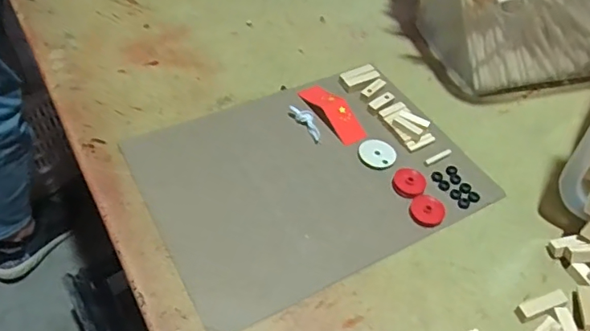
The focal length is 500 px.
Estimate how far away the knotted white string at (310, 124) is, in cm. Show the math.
Edges: (289, 105), (319, 140)
Physical size ≈ 4.4 cm
Size in the image = √((319 - 289)² + (140 - 105)²) = 46 px
Depth = focal length × physical size / size in the image = 500 × 4.4 / 46 = 47.8 cm
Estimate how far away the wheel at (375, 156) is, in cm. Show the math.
Edges: (358, 154), (397, 154)
Physical size ≈ 3.6 cm
Size in the image = 397 - 358 = 39 px
Depth = focal length × physical size / size in the image = 500 × 3.6 / 39 = 46.2 cm
